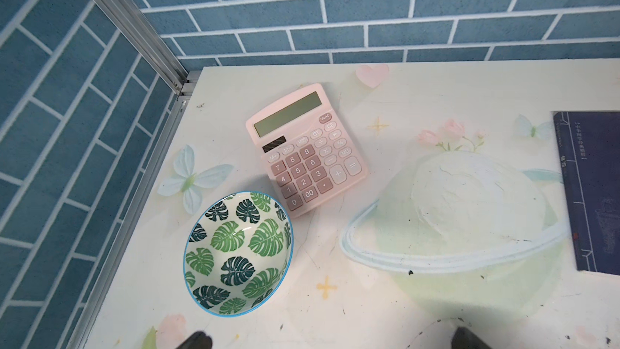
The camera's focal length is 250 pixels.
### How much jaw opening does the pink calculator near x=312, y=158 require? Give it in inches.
4.5 inches

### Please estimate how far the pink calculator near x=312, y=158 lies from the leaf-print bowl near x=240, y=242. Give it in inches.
5.2 inches

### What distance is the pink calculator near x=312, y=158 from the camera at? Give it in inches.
12.8 inches

